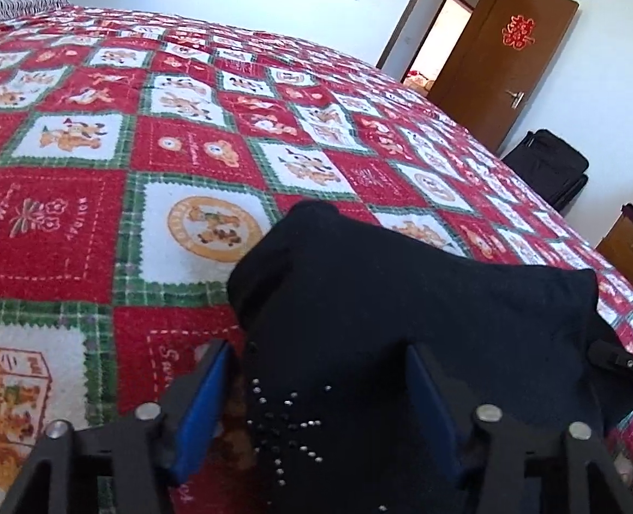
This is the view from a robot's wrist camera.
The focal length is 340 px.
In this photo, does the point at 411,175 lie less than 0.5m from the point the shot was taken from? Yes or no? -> Yes.
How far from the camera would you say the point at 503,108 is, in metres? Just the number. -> 2.17
